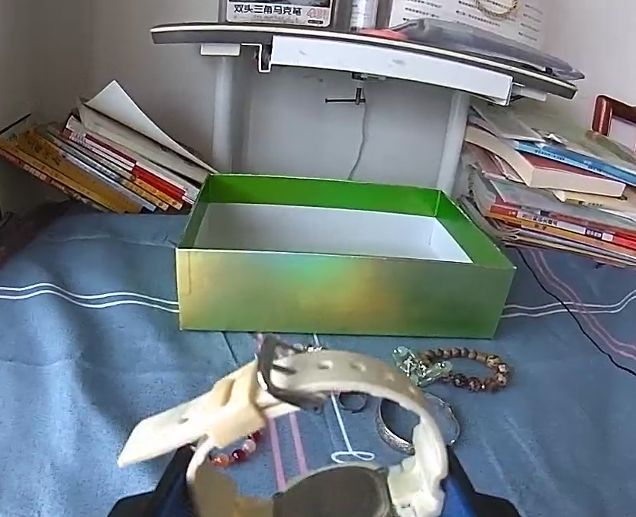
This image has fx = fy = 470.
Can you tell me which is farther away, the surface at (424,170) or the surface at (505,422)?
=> surface at (424,170)
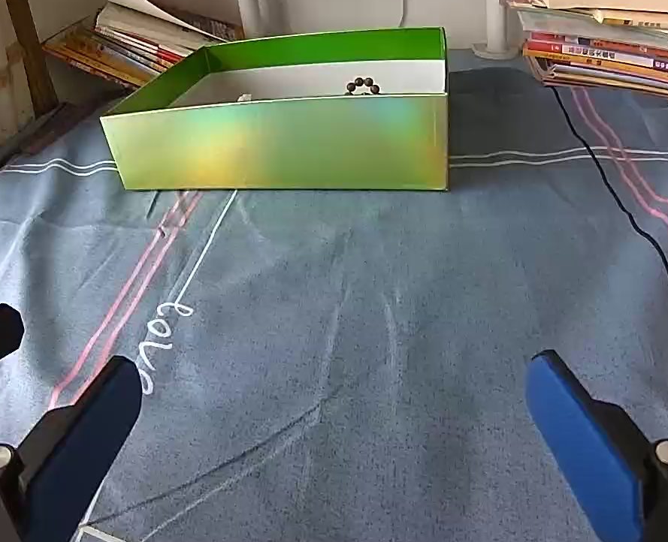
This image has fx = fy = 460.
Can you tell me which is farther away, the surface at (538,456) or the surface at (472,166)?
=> surface at (472,166)
